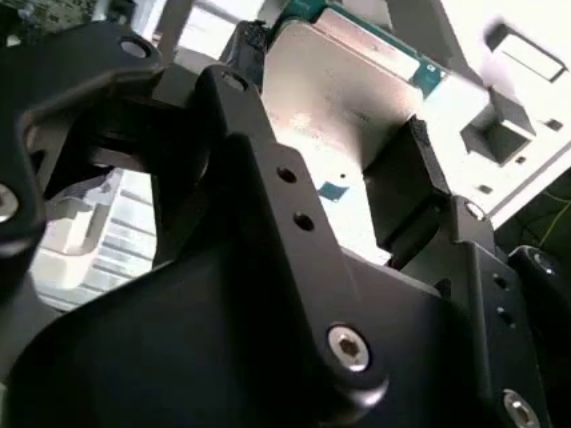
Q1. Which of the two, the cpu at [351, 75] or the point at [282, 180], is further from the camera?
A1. cpu at [351, 75]

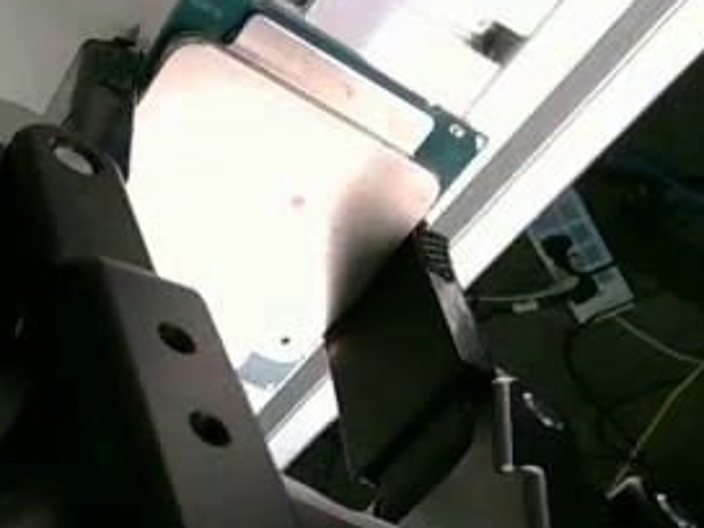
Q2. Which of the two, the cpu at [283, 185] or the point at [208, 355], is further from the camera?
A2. cpu at [283, 185]

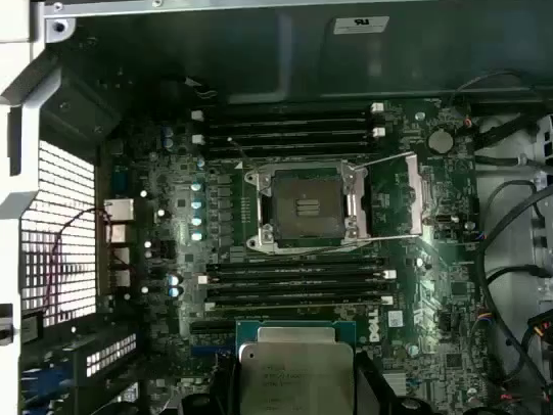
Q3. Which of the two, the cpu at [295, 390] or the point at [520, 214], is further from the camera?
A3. point at [520, 214]

